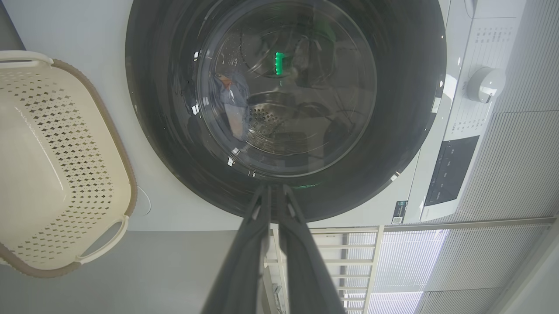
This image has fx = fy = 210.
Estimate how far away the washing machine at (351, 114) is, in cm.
33.7
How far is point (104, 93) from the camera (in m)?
0.34
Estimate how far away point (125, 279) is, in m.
0.50
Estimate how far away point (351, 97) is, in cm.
34.5
